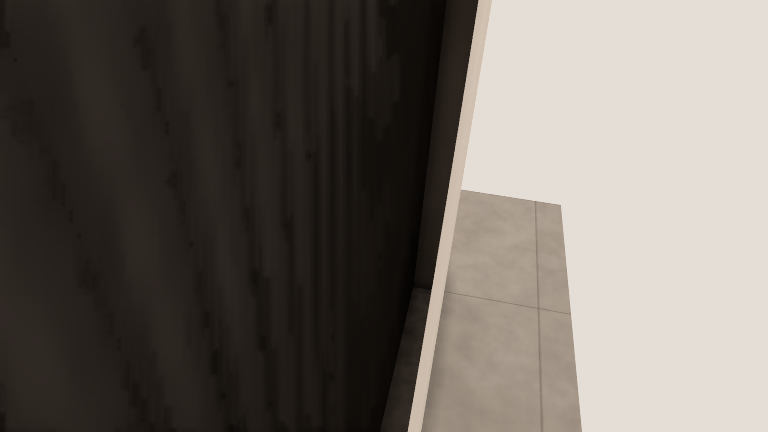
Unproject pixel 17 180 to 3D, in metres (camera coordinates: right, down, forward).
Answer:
(-0.085, -0.008, 0.126)

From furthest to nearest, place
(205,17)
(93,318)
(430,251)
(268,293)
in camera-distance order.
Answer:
(430,251) > (268,293) > (205,17) > (93,318)

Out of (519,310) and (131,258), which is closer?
(131,258)

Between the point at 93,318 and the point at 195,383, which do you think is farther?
the point at 195,383

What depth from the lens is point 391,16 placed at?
22.55 inches

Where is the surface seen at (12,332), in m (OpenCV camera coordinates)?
(-0.090, 0.028, 0.132)

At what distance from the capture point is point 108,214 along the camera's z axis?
161mm

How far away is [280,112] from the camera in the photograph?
0.954 feet

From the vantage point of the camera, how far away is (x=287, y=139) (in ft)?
1.01

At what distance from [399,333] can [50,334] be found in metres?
1.37

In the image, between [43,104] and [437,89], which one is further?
[437,89]

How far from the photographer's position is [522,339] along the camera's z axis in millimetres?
1621

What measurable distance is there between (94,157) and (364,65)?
354 millimetres

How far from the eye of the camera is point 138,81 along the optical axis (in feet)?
0.54

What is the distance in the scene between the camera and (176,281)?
208 millimetres

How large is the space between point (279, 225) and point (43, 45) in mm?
199

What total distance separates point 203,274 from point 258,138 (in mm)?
73

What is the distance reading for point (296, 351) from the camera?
40.7cm

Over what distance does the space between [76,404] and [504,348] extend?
1.53 m

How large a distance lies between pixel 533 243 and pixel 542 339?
0.45 metres

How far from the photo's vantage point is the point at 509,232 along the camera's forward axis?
6.643 ft

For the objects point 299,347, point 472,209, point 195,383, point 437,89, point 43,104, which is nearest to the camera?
point 43,104

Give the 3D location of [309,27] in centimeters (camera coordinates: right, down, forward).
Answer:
(-4.3, -10.9, 31.5)
